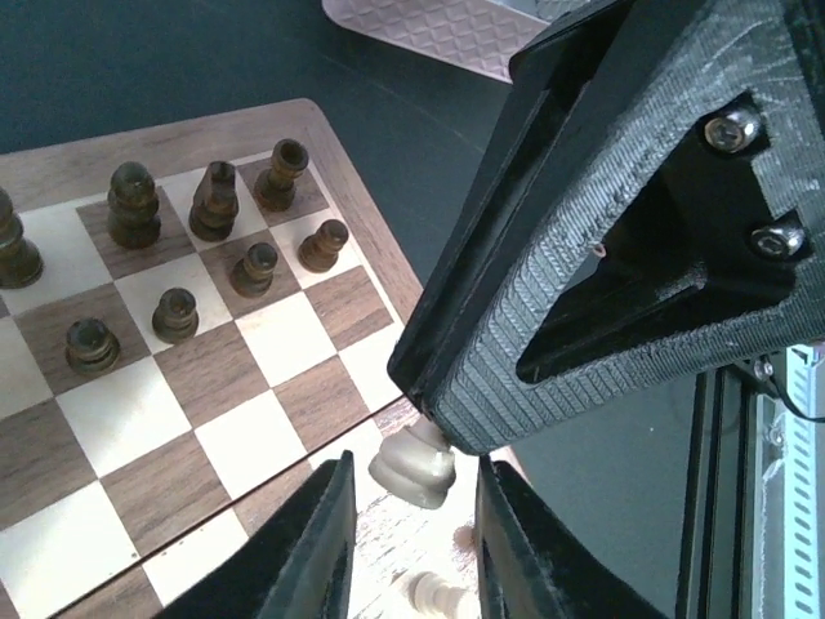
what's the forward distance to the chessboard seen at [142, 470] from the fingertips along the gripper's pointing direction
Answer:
~52 mm
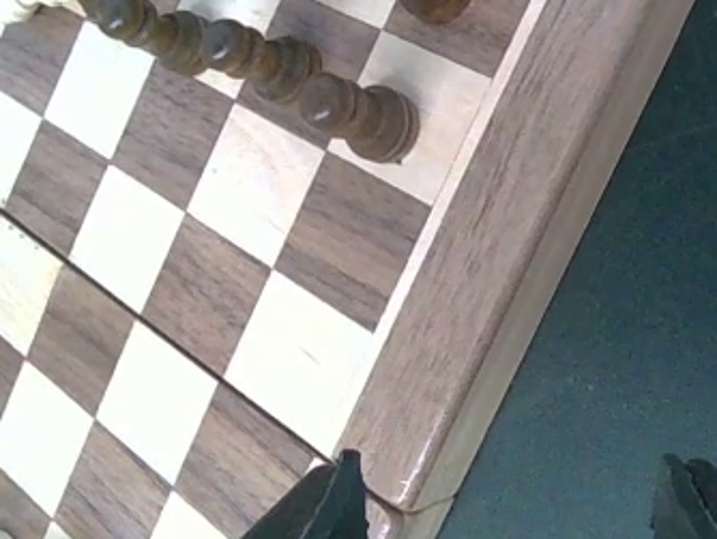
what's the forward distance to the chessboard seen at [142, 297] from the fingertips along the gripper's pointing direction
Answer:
~104 mm
